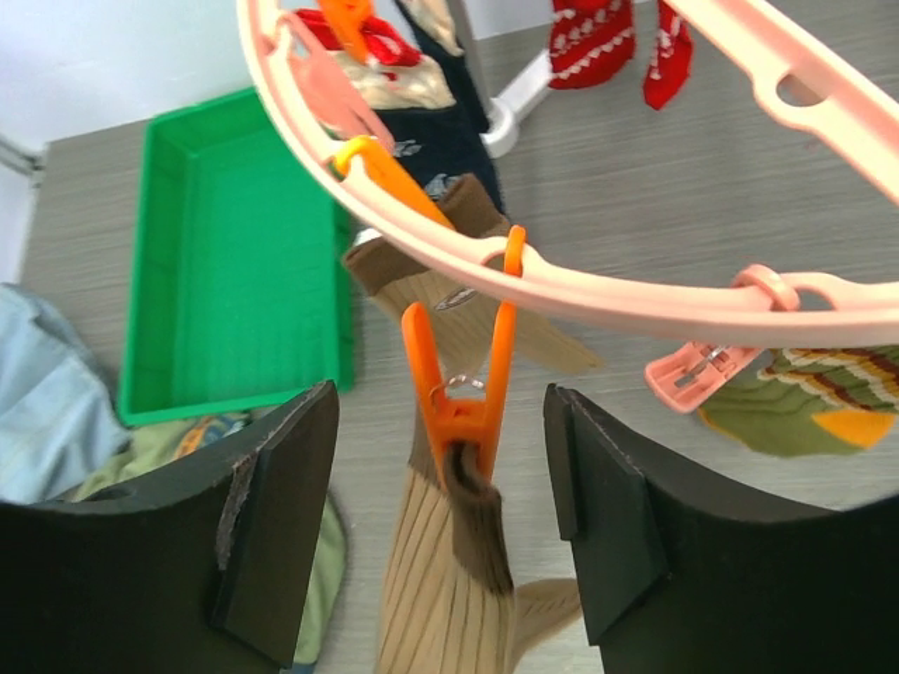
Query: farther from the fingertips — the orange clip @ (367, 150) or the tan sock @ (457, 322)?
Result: The tan sock
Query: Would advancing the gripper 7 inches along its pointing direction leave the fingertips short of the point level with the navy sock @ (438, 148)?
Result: Yes
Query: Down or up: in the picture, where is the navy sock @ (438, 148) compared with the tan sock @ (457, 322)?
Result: Up
